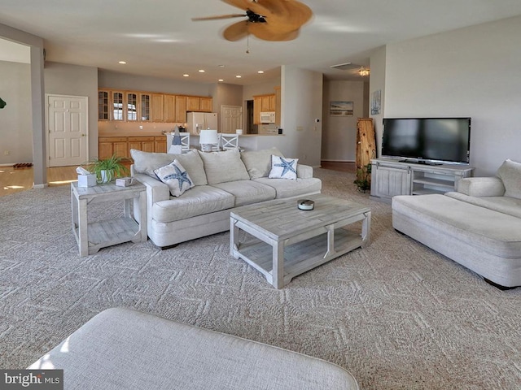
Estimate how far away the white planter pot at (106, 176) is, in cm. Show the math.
Edges: (100, 176), (113, 176)
Real size ≈ 13.1 cm
Apparent size = 113 - 100 = 13 px
Focal length ≈ 320 px
Depth = focal length · real size / apparent size = 320 · 13.1 / 13 = 322.5 cm
